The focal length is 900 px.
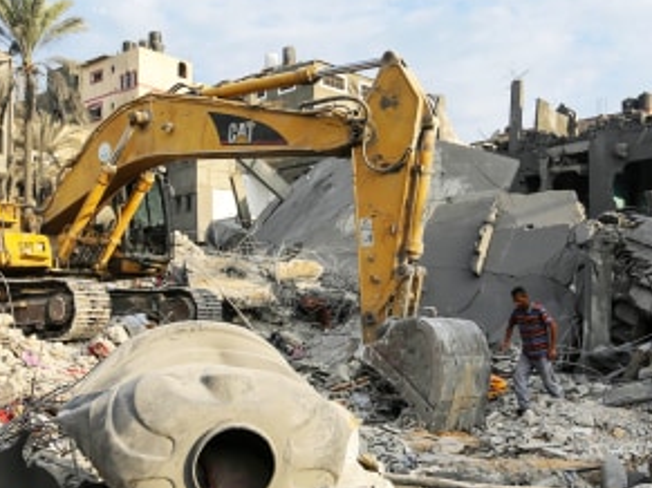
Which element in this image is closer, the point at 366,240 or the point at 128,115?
the point at 366,240

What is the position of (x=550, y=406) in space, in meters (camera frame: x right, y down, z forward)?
(2.49, 1.80, 9.72)

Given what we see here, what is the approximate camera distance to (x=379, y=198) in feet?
30.8

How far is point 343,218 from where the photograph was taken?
73.0 feet

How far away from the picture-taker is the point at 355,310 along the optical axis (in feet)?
54.3

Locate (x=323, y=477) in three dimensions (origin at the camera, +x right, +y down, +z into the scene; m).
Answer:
(-0.01, 1.26, 4.75)

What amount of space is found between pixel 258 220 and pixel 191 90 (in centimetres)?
1525

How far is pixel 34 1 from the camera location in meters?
29.4

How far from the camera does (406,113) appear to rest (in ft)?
30.1

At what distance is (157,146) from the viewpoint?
1132 cm

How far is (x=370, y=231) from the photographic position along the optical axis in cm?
945

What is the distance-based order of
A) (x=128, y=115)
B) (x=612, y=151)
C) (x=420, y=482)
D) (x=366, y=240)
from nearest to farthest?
1. (x=420, y=482)
2. (x=366, y=240)
3. (x=128, y=115)
4. (x=612, y=151)

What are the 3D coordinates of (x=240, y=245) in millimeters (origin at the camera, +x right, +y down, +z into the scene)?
(-2237, 77, 24539)

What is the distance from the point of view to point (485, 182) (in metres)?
23.9

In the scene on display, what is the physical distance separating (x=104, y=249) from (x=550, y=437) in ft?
23.0

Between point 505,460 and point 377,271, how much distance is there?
289 cm

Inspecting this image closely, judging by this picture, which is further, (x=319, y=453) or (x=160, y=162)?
(x=160, y=162)

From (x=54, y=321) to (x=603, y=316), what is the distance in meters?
7.75

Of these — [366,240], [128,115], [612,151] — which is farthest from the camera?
[612,151]

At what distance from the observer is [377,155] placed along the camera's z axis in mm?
9384

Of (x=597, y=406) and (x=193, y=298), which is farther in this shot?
(x=193, y=298)

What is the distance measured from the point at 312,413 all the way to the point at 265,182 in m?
26.4

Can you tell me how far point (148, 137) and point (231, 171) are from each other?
20969 millimetres
